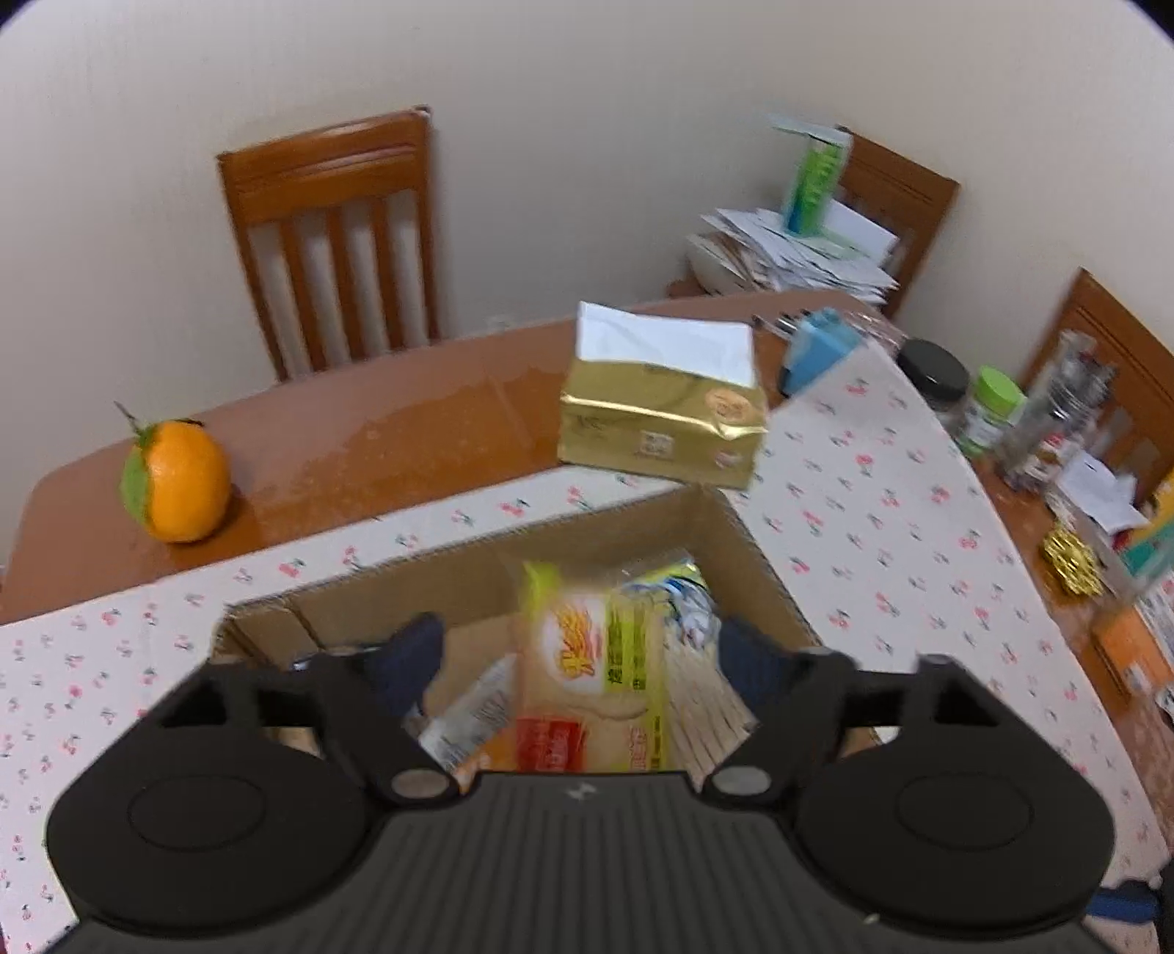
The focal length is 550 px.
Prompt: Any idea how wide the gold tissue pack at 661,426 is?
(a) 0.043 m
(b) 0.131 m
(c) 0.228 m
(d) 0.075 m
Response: b

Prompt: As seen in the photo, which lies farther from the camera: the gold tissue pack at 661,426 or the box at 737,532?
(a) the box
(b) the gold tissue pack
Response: b

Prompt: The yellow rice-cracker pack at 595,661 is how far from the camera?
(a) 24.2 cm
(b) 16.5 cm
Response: a

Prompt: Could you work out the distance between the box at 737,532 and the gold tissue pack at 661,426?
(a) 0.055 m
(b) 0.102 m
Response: b

